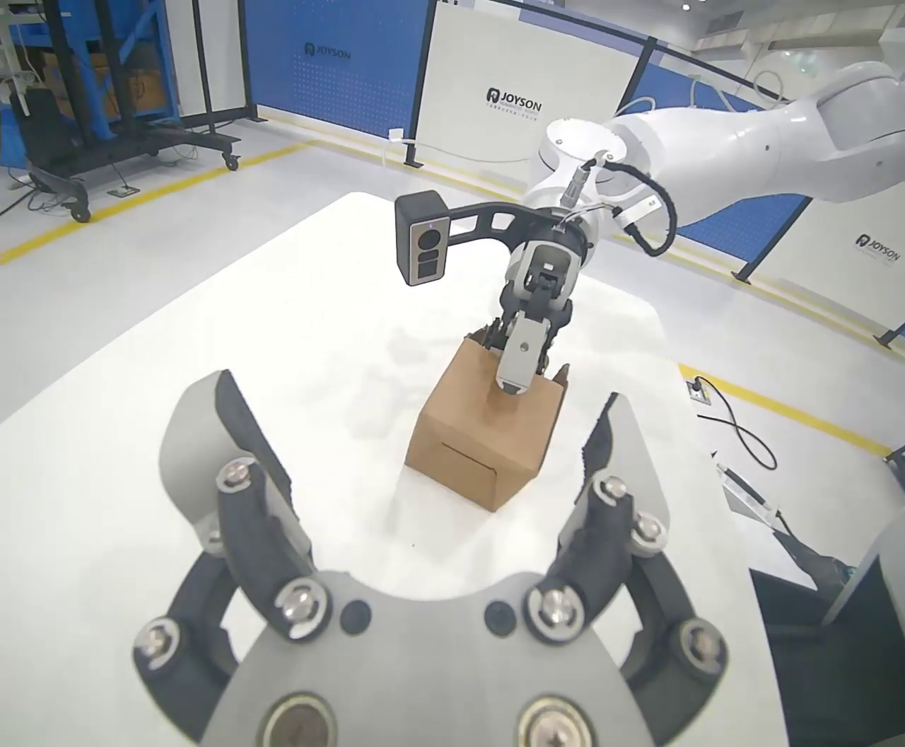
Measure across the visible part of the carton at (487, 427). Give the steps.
Physical size ≈ 8.3 cm
Opposite edges: (429, 398), (544, 456)
Size in pixels = √((544 - 429)² + (456 - 398)²) = 129 px
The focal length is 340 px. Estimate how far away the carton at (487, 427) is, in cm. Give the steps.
Distance from the camera = focal length · physical size / size in pixels = 340 · 8.3 / 129 = 21.9 cm
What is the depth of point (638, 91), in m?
2.11
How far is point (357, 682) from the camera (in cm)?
4.9
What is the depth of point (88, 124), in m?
1.56
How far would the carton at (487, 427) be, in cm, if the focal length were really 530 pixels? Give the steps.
Distance from the camera = focal length · physical size / size in pixels = 530 · 8.3 / 129 = 34.1 cm
